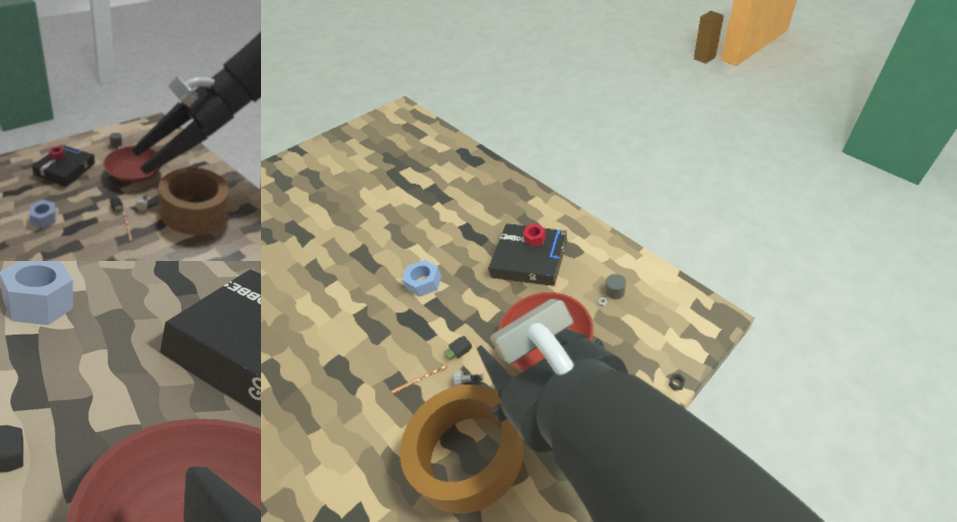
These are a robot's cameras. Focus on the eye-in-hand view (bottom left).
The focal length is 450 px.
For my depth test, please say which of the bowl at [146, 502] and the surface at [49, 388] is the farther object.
The surface at [49, 388].
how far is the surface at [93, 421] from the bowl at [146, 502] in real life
About 5 cm.
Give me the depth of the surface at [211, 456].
About 18 cm.
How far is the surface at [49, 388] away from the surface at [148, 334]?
About 7 cm.
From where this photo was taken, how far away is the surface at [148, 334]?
About 26 cm.
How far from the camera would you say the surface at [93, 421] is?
About 21 cm.
